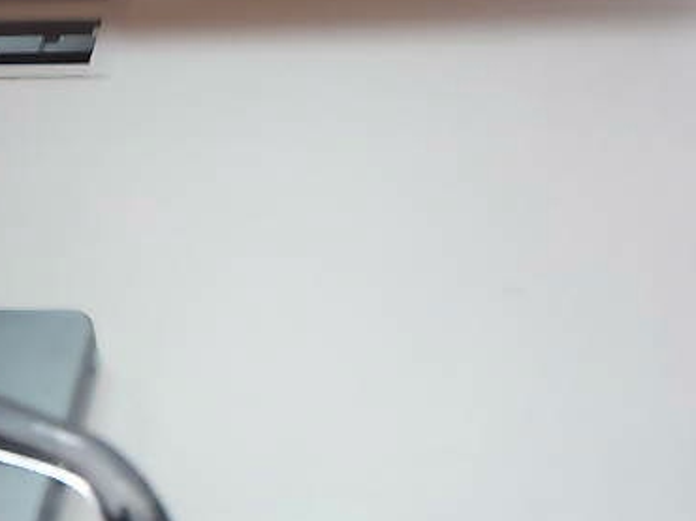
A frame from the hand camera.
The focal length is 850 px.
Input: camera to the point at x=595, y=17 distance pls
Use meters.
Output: 0.553
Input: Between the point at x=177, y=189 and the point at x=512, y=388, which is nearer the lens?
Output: point at x=512, y=388
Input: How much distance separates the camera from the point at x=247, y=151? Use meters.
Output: 0.430
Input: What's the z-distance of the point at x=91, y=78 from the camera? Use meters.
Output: 0.480
